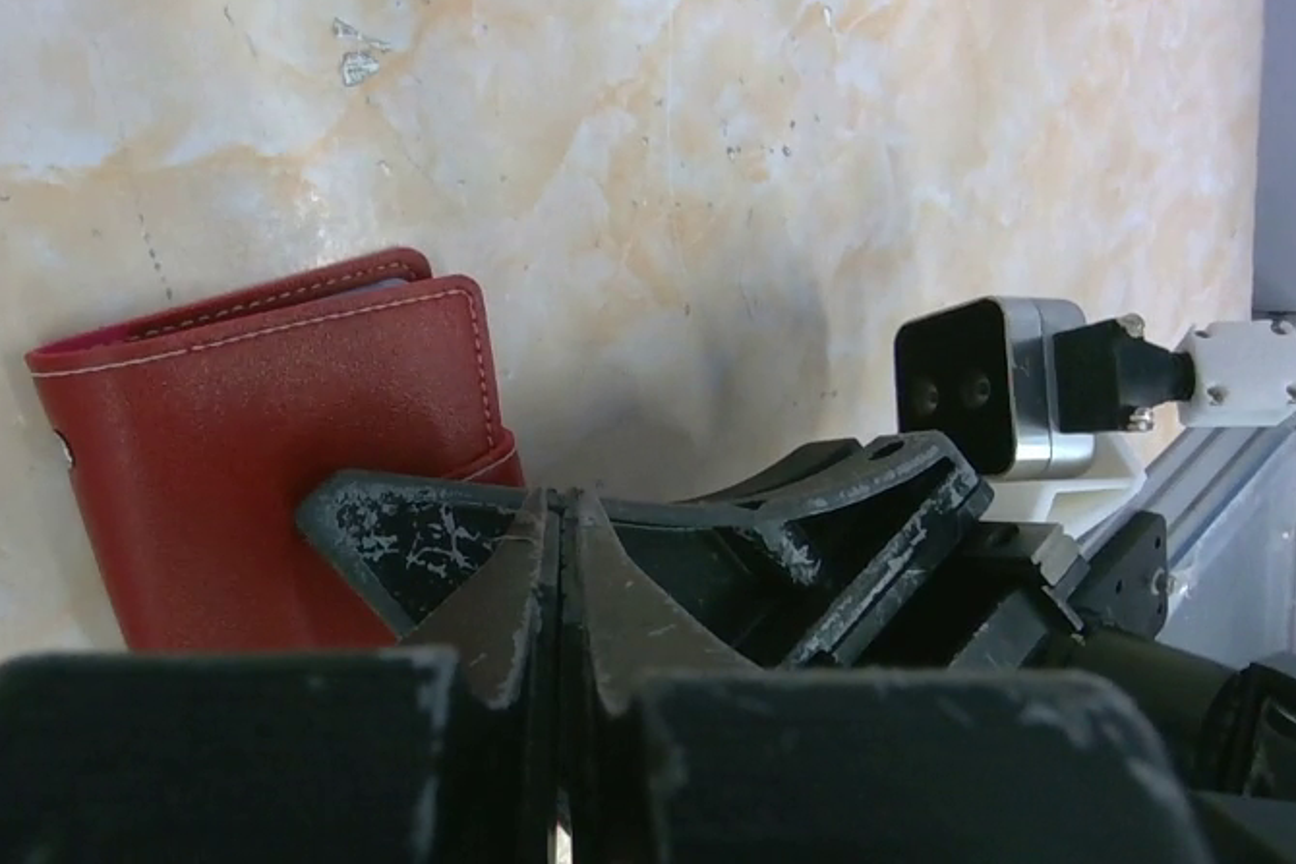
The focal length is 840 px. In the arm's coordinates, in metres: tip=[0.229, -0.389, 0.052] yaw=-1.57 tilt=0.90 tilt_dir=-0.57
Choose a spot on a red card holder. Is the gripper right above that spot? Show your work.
Red card holder: at (312, 375)
Going straight down, the gripper lands at: (451, 462)
Offset right in the picture ≈ -0.035 m
Offset up in the picture ≈ 0.023 m
Picture right, in the arm's axes = (cos(yaw), sin(yaw)) = (cos(-1.57), sin(-1.57)) = (0.001, -1.000)
Picture up, in the arm's axes = (-sin(yaw), cos(yaw)) = (1.000, 0.001)
Move = offset right × picture right + offset up × picture up = -0.035 × (0.001, -1.000) + 0.023 × (1.000, 0.001) = (0.023, 0.035) m
Goal = tip + move = (0.229, -0.389) + (0.023, 0.035) = (0.252, -0.354) m
Distance to move = √(0.023² + 0.035²) = 0.042 m
Lined up (within 0.02 m)? 0.042 ≥ 0.02, so no
